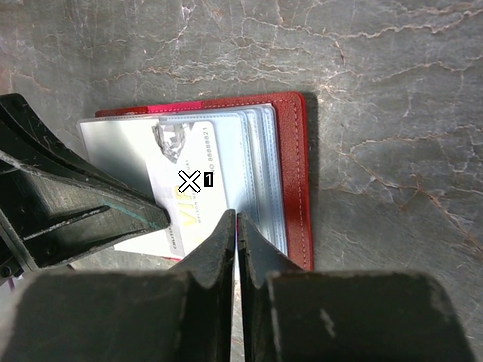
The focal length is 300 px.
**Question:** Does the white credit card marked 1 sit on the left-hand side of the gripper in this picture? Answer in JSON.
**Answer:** {"result": true}

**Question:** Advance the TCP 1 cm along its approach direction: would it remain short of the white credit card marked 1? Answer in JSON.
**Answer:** {"result": true}

